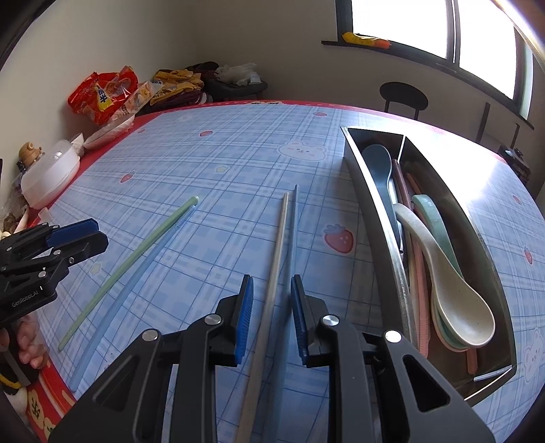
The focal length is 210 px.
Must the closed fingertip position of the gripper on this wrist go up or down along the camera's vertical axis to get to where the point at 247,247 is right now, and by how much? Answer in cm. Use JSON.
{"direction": "up", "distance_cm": 2.0}

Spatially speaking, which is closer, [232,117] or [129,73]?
[232,117]

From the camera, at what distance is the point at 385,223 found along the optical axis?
0.386ft

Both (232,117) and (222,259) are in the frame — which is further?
(232,117)

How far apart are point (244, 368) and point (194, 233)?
12.2 cm

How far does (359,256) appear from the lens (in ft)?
0.495

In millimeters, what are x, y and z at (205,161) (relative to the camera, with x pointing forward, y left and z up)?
(270, 90, 90)

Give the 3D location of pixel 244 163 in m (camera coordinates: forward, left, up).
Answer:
(0.255, 0.034, 0.079)

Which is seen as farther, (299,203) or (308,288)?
(299,203)

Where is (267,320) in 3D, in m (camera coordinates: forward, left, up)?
(0.124, 0.003, -0.059)

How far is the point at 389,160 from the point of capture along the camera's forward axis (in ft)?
0.657

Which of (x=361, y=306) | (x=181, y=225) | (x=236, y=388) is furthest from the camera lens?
(x=181, y=225)

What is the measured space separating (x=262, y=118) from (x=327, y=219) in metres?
0.285

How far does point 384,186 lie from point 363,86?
41.82 inches

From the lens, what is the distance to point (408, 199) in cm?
16.9

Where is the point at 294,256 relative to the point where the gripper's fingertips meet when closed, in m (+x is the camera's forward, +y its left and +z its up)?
(0.028, -0.017, 0.014)

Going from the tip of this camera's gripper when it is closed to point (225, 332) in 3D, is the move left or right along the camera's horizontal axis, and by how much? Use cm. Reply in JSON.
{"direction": "left", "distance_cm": 1.9}

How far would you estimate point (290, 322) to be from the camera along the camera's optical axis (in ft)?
0.405

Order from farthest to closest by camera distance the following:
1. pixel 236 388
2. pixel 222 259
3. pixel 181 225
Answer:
pixel 181 225 > pixel 222 259 > pixel 236 388

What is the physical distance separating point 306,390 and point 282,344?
34 millimetres

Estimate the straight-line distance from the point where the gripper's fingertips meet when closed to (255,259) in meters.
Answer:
0.034

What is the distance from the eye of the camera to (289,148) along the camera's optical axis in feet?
0.897

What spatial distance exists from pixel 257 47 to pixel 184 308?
1.288 meters

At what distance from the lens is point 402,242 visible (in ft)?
0.484

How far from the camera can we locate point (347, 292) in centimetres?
13.3

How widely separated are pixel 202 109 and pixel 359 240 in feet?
1.720

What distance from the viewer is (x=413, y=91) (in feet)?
2.113
